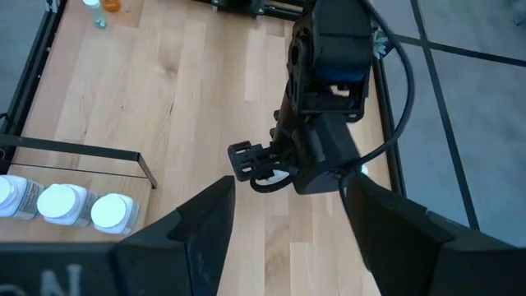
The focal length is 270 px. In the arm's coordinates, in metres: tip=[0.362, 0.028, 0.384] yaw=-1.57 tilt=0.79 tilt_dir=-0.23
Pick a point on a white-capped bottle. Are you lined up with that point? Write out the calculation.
White-capped bottle: pixel (20, 190)
Going straight down, the gripper lands at: (214, 244)
Error right in the picture ~ -0.251 m
Error up in the picture ~ 0.052 m
Picture right, in the arm's axes = (cos(yaw), sin(yaw)) = (cos(-1.57), sin(-1.57)) = (0.001, -1.000)
Picture up, in the arm's axes = (-sin(yaw), cos(yaw)) = (1.000, 0.001)
Move = error right * picture right + error up * picture up = -0.251 * (0.001, -1.000) + 0.052 * (1.000, 0.001) = (0.052, 0.251) m
Target = tip + move = (0.362, 0.028) + (0.052, 0.251) = (0.414, 0.279) m
Length of the move = sqrt(0.052**2 + 0.251**2) = 0.256 m
Lined up (within 0.02 m)? 0.256 >= 0.02, so no
